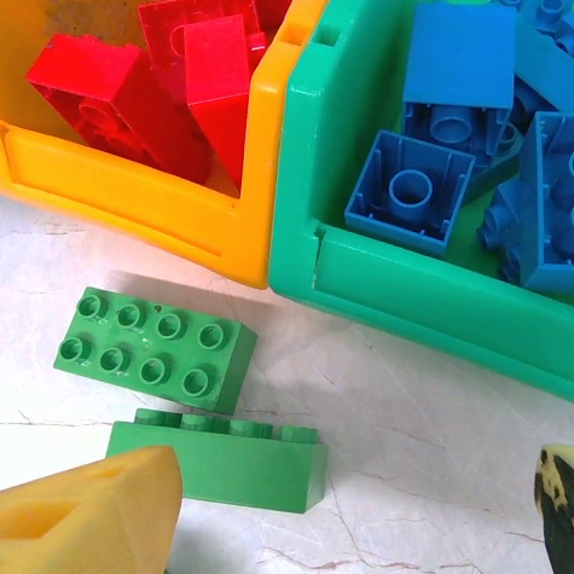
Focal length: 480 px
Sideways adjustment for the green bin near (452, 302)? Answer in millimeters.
Around 28 mm right.
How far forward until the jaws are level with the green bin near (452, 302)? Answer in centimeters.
Estimated 5.3 cm.
